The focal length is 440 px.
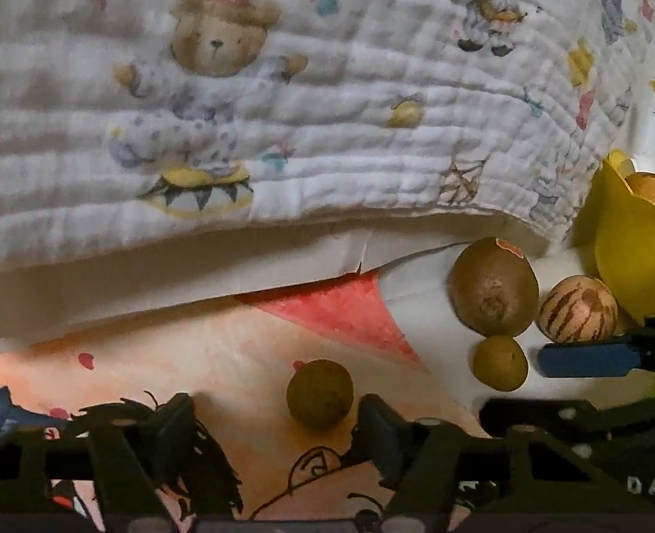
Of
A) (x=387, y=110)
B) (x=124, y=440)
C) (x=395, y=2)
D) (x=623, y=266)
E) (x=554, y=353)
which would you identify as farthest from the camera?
(x=623, y=266)

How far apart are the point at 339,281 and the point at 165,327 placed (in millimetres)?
91

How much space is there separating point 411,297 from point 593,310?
0.115m

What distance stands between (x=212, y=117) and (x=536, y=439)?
12.0 centimetres

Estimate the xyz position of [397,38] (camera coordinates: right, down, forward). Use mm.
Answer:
(27, -82, 139)

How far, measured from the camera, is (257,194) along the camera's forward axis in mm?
136

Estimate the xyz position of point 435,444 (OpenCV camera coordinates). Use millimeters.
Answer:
(26, 40, 91)

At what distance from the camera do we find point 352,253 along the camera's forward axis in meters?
0.199

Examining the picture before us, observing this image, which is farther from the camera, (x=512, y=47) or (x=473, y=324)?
(x=473, y=324)

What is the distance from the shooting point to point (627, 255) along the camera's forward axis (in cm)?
26.3

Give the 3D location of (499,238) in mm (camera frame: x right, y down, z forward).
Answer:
(102, -17, 241)

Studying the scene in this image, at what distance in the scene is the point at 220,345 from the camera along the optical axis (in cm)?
18.4

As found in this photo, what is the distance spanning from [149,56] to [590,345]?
0.232 m

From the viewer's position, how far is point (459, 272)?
235 millimetres

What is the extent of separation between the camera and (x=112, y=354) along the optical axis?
164mm

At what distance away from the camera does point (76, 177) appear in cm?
9.1

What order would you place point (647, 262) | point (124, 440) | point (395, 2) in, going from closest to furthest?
point (124, 440) → point (395, 2) → point (647, 262)

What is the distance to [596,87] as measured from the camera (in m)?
0.210

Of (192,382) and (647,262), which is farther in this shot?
(647,262)

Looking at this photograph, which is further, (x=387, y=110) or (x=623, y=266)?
(x=623, y=266)

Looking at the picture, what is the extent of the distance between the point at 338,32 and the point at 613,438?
0.514 ft

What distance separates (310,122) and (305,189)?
2.3cm

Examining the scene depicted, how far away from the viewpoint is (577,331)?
229 mm
